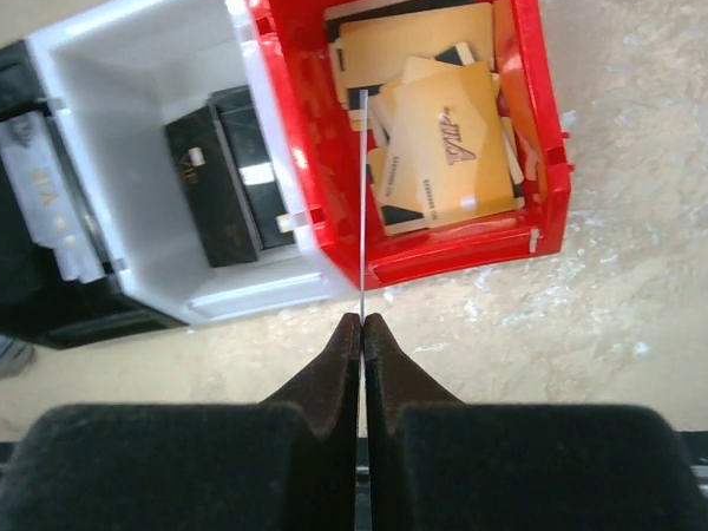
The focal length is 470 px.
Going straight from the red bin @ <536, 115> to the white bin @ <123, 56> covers 22.2 cm.
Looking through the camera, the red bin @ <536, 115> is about 19.7 cm away.
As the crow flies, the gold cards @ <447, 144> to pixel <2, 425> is 47.0 cm.
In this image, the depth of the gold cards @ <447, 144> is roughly 26.9 cm.
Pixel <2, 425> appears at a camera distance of 43.3 cm.
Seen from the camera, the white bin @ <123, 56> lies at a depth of 26.0 cm.
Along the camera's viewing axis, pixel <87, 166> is 25.1 cm out.
